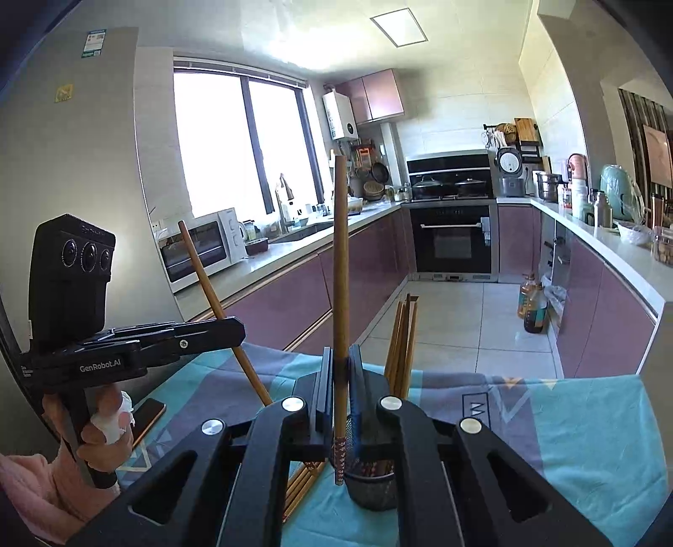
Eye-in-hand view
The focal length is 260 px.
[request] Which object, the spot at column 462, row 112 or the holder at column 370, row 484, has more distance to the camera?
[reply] The spot at column 462, row 112.
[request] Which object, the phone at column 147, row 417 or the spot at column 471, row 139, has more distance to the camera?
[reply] The spot at column 471, row 139.
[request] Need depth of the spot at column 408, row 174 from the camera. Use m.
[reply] 2.63 meters.
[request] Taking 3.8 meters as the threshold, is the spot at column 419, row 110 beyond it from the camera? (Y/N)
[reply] N.
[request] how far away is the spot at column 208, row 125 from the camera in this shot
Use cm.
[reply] 131 centimeters.
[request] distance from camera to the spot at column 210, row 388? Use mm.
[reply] 439 millimeters.
